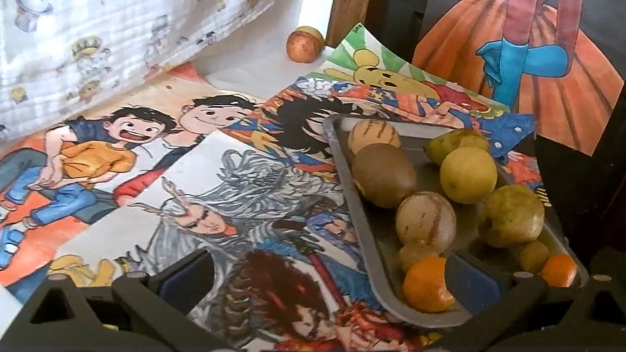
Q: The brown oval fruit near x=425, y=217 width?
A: around 0.046 m
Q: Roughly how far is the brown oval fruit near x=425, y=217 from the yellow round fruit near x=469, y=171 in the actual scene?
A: around 0.094 m
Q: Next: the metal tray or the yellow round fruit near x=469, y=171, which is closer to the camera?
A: the metal tray
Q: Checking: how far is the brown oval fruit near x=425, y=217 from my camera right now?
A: around 0.255 m
